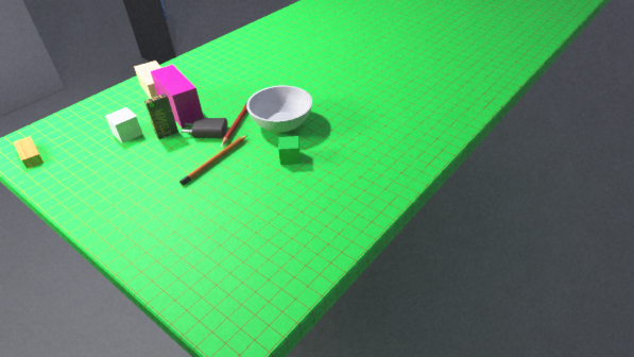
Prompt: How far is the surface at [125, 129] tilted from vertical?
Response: Roughly 0 deg

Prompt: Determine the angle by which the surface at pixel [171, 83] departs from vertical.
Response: Roughly 89 deg

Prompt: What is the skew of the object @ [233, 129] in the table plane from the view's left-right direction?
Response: Roughly 76 deg

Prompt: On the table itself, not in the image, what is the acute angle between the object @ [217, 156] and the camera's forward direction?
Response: Roughly 39 deg

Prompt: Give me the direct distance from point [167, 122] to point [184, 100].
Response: Roughly 1.6 in

